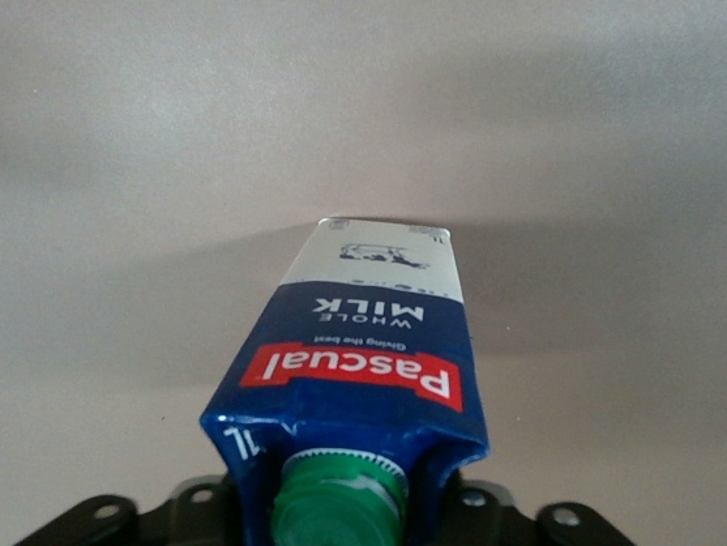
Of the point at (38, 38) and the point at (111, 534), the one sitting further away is the point at (38, 38).
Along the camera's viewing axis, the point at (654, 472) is thirty-four centimetres out.
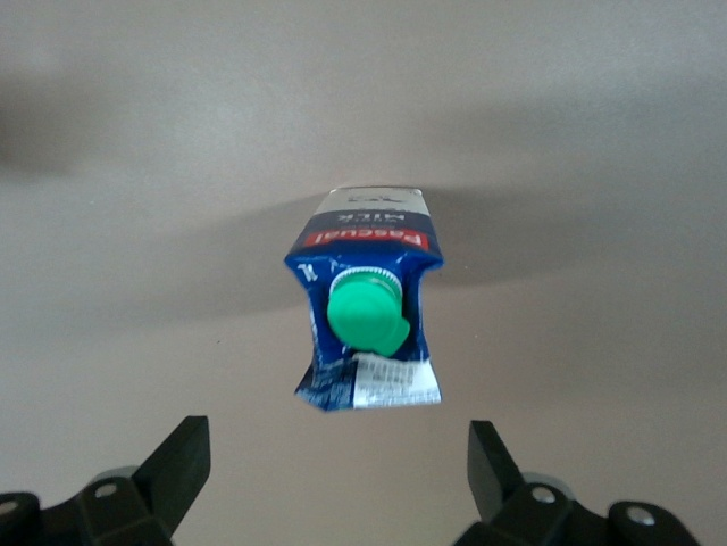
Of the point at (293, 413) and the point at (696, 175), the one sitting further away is the point at (293, 413).
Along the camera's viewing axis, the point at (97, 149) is thirty-five centimetres out.
